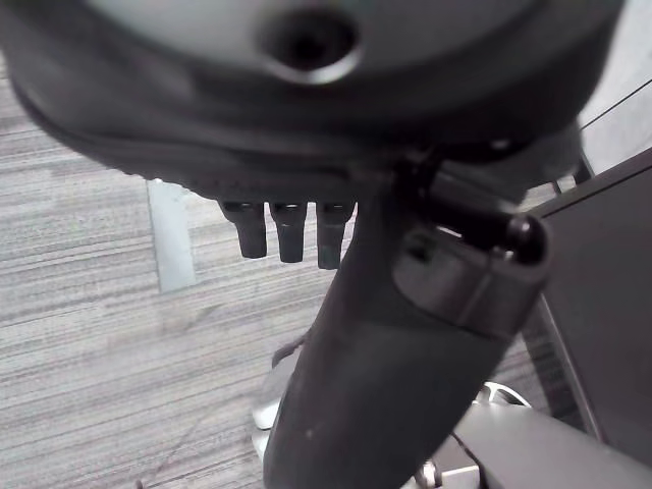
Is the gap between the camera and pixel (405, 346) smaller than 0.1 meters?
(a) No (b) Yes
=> (b)
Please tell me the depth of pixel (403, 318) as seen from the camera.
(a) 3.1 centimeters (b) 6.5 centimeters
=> (b)
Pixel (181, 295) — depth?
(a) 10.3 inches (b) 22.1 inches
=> (b)
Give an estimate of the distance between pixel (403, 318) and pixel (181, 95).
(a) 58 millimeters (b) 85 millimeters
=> (a)
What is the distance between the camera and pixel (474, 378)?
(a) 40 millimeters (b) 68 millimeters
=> (b)
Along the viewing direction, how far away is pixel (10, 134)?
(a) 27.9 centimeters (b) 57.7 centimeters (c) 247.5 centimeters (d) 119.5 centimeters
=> (b)
